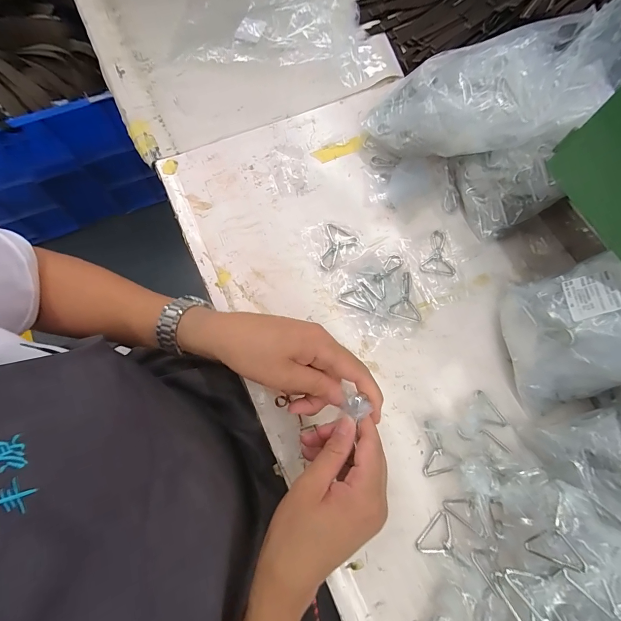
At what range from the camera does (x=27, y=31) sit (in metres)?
1.085

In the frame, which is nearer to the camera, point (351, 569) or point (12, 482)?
point (12, 482)

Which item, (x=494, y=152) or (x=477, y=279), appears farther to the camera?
(x=477, y=279)

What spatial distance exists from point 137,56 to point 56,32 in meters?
0.910

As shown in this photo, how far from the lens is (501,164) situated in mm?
413

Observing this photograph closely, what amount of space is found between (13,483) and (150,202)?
1.293 meters

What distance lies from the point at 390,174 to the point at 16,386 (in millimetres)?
466

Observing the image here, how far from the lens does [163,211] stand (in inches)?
51.73

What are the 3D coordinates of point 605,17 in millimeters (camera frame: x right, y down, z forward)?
(304, -301, 353)

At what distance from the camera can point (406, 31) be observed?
0.579m

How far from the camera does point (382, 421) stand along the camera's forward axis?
39.7 cm

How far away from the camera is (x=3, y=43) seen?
1095 millimetres

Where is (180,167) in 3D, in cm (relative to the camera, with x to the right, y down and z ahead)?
(-18.4, -20.3, 48.6)

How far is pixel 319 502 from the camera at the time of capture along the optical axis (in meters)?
0.260

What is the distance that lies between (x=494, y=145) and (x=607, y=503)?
0.378 m

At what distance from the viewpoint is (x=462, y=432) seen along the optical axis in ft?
1.248

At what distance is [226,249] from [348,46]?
15.98 inches

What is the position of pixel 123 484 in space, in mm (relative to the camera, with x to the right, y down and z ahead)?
(-125, 117, 230)

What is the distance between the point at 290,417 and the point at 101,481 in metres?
0.202

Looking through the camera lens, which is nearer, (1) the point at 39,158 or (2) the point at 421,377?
(2) the point at 421,377

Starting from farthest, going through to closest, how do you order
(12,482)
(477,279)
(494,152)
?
(477,279), (494,152), (12,482)

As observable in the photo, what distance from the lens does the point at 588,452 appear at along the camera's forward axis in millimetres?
329

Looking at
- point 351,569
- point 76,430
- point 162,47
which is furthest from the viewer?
point 162,47
